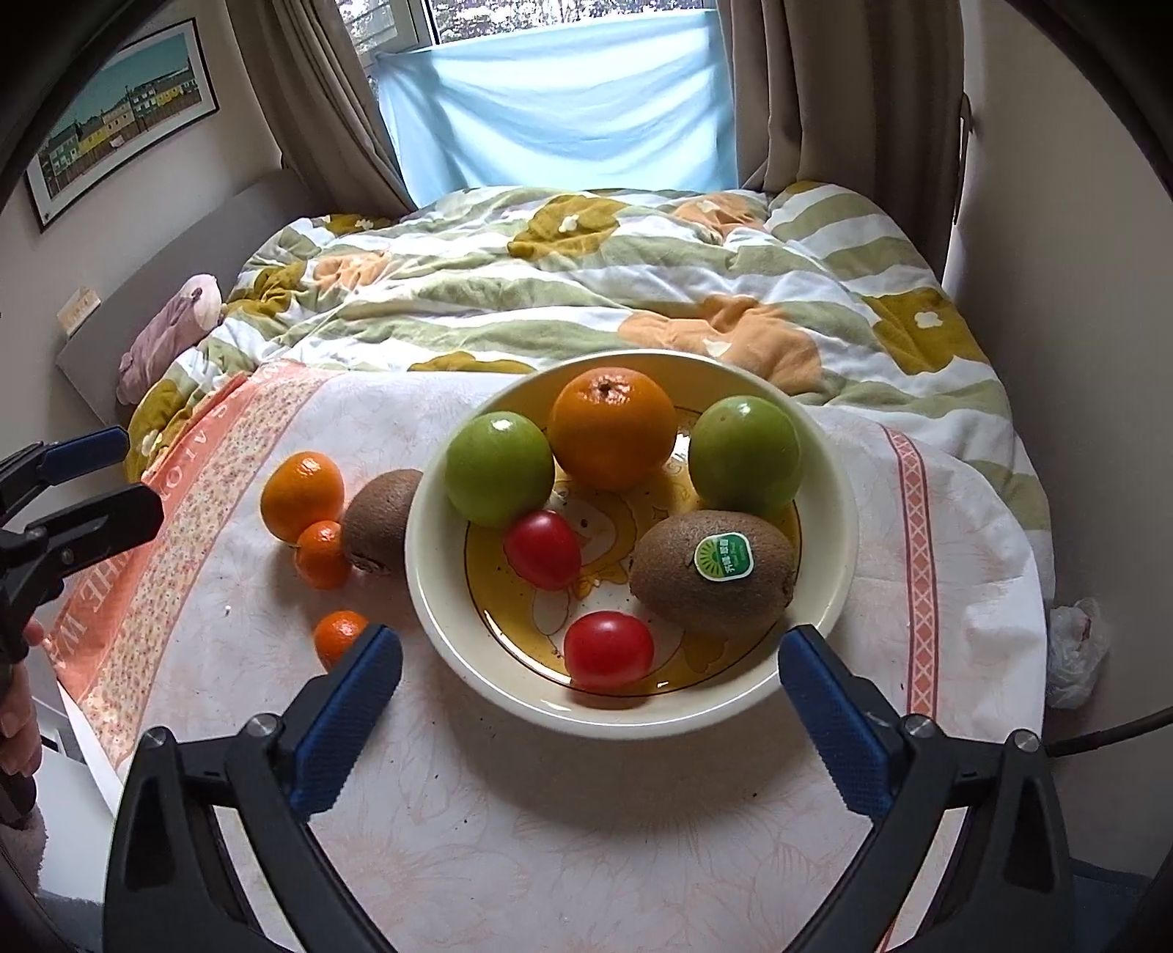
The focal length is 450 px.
quick q: the kiwi at 669,583 or the round red tomato at 543,554, which is smaller in real life?
=> the round red tomato
For a robot that picked up the cream ceramic bowl at 478,657, which way would it carry it to reach the kiwi at 669,583, left or right in the frame?
=> right
i want the kiwi at 669,583 where the round red tomato at 543,554 is. how far left/right, up/down and forward/back in camera terms?
=> left 4.8 centimeters, up 0.8 centimeters, forward 2.7 centimeters
